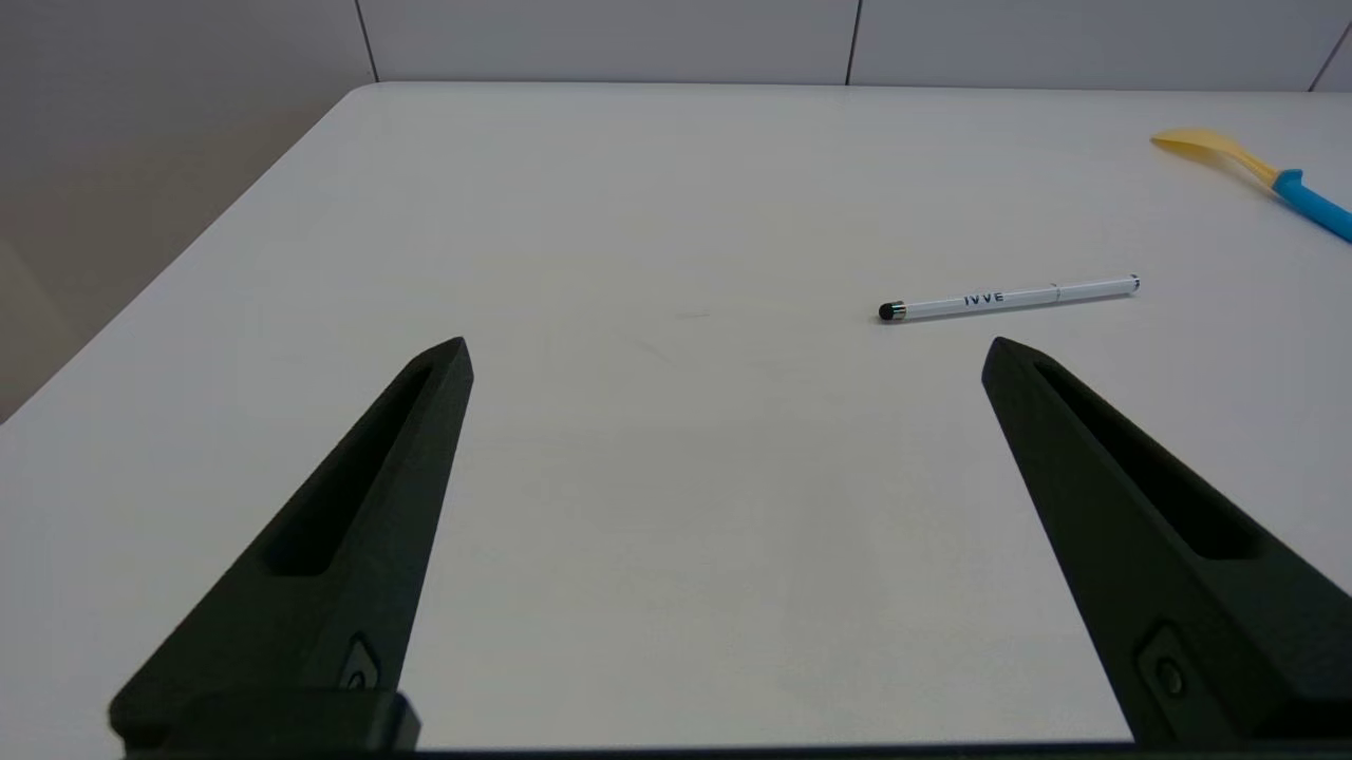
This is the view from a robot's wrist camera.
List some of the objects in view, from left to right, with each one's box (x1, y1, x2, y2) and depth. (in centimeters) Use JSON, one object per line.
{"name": "white pen", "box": [879, 274, 1140, 322], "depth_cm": 33.6}
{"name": "yellow and blue spoon", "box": [1151, 129, 1352, 243], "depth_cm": 42.1}

